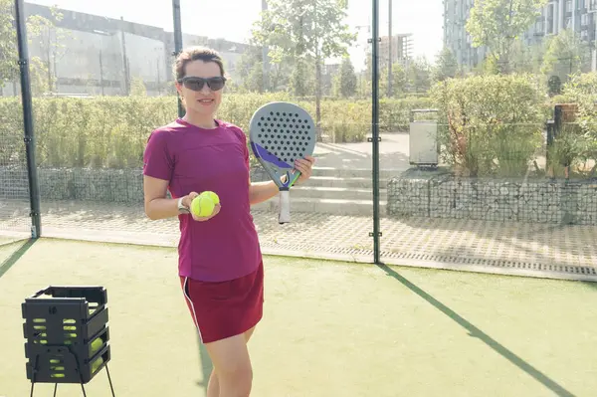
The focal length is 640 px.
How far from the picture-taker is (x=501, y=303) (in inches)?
172

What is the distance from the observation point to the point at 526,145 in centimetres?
778

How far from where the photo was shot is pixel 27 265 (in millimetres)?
5699

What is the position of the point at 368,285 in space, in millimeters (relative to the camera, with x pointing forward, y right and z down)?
(4902, 540, 666)

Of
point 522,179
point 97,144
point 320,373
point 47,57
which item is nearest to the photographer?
point 320,373

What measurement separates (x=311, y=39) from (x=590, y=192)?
506 centimetres

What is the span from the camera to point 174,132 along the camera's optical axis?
84.6 inches

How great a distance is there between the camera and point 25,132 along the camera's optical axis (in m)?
6.51

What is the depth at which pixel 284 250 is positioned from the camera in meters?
6.09

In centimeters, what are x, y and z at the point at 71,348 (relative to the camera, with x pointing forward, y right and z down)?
(250, -89, 59)

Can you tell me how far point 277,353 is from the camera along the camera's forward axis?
358cm

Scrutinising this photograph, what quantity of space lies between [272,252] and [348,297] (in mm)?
1534

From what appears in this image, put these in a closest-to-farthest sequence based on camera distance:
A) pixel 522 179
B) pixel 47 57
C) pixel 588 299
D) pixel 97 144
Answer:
pixel 588 299
pixel 522 179
pixel 97 144
pixel 47 57

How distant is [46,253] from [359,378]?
403cm

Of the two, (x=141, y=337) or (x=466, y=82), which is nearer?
(x=141, y=337)

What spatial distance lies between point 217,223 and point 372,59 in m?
3.48

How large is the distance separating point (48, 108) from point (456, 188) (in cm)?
683

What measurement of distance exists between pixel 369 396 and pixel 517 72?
6206mm

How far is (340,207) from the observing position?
318 inches

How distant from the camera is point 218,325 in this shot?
2125 mm

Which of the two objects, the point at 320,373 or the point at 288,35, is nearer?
the point at 320,373

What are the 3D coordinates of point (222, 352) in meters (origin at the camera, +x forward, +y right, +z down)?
(2.12, -0.25, 0.51)
